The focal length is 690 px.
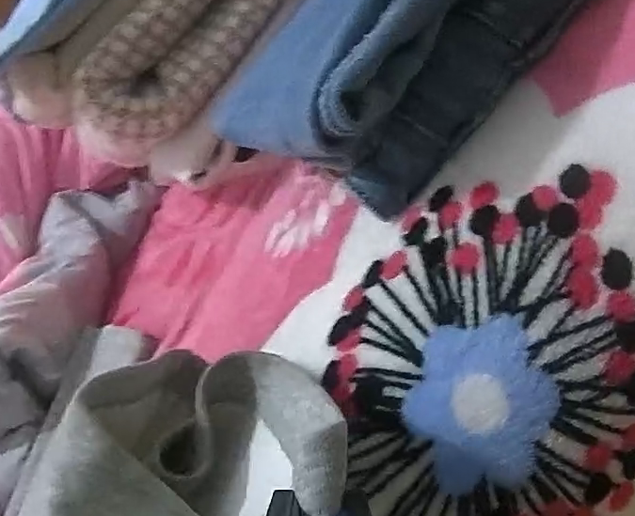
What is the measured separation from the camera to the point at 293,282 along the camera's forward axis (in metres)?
0.305

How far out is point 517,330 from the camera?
20.1 cm

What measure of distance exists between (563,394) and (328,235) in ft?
0.440

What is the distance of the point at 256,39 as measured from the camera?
399 mm

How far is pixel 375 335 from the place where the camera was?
0.748 ft

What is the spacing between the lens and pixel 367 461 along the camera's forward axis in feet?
0.676

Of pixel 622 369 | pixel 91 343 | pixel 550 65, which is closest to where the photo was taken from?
pixel 622 369

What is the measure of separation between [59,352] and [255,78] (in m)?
0.441

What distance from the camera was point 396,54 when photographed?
8.64 inches

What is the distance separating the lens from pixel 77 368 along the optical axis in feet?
2.159

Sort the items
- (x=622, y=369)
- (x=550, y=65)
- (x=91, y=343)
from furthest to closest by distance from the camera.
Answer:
(x=91, y=343) → (x=550, y=65) → (x=622, y=369)

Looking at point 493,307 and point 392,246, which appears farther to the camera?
point 392,246

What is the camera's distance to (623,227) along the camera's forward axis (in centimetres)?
19.4

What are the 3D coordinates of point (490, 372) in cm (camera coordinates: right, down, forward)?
(5.1, 3.3, 20.0)

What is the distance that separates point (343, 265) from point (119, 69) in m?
0.204

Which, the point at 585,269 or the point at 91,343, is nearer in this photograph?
the point at 585,269

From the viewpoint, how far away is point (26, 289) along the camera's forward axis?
661 mm

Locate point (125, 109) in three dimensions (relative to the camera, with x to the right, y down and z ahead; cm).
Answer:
(-10.9, -8.7, 38.8)

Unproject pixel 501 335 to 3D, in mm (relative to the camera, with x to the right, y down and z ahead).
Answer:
(55, 22, 202)

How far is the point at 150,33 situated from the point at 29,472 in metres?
0.462

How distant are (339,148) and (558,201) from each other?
0.071 metres

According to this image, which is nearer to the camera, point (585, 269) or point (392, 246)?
point (585, 269)

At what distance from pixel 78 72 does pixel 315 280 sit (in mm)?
205
